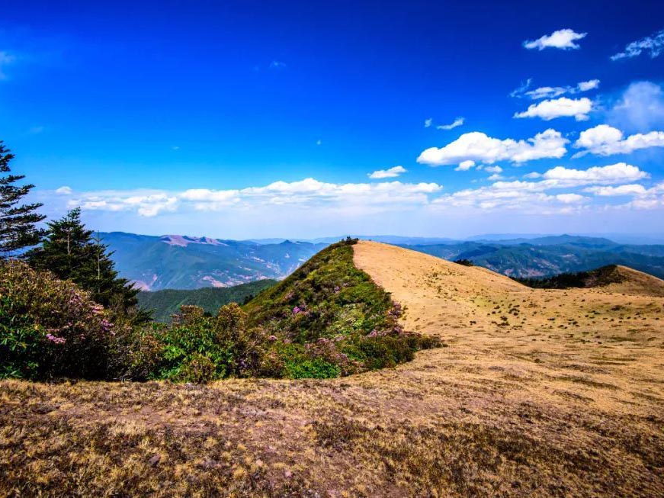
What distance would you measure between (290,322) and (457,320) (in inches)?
672

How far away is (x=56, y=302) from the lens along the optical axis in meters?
9.08

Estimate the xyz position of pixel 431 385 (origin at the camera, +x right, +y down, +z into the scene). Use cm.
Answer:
(405, 555, 1259)

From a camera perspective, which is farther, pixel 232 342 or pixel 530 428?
pixel 232 342

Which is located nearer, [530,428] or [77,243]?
[530,428]

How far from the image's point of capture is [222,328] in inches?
538

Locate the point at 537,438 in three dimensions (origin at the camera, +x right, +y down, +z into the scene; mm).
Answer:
(5620, 5197, 8389)

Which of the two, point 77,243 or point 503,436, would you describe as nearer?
point 503,436

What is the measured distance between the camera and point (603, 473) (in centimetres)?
694

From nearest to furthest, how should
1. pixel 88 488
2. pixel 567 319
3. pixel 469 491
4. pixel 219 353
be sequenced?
1. pixel 88 488
2. pixel 469 491
3. pixel 219 353
4. pixel 567 319

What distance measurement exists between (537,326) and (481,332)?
14.7ft

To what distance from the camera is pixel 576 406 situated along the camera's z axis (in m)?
10.3

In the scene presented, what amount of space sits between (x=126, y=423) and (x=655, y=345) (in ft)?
78.4

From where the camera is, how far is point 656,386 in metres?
11.5

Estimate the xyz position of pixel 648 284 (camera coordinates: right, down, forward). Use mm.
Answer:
(52753, 5996, 50724)

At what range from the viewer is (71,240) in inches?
1787

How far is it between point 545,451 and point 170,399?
1001cm

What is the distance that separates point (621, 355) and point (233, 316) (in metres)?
19.0

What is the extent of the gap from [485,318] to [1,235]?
47.5m

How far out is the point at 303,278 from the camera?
47.3 m

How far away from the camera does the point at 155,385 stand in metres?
9.98

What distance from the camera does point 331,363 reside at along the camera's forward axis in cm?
1577

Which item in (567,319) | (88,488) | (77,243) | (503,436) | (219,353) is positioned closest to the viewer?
(88,488)
